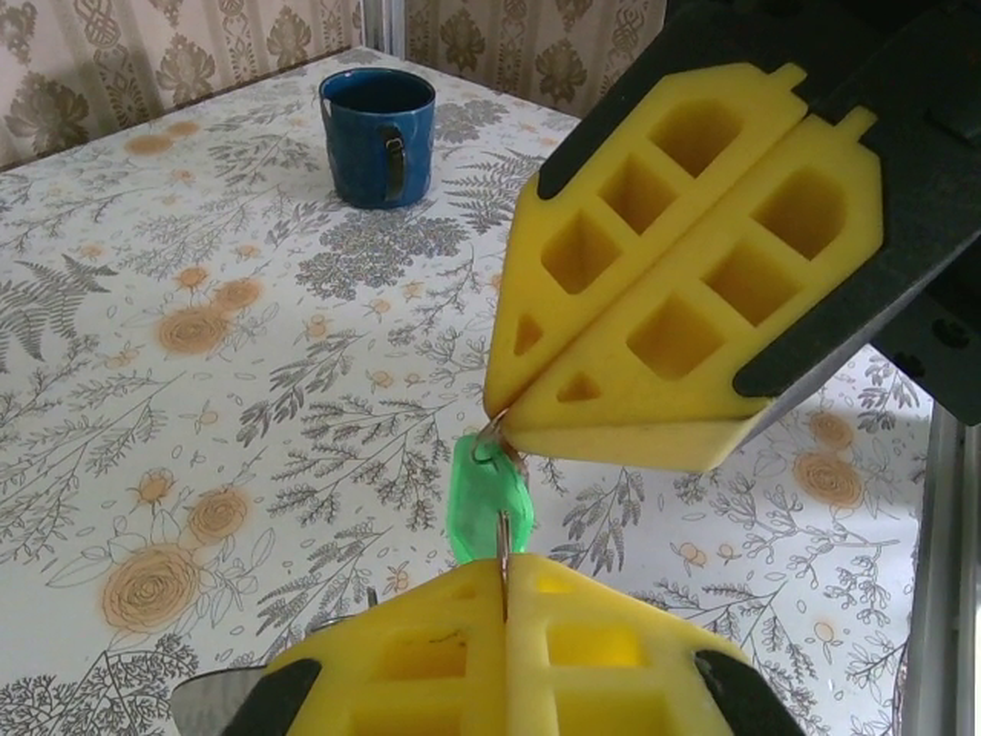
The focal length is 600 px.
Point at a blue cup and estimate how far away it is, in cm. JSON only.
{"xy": [370, 138], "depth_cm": 44.3}
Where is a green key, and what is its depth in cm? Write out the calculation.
Location: (488, 483)
Edges: (448, 499), (529, 499)
Apparent size = 529 - 448 = 81 px
Actual size ≈ 1.5 cm
Depth = focal length × actual size / apparent size = 600 × 1.5 / 81 = 11.1 cm
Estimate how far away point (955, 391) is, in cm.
11.5
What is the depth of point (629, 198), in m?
0.10
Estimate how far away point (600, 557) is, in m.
0.30
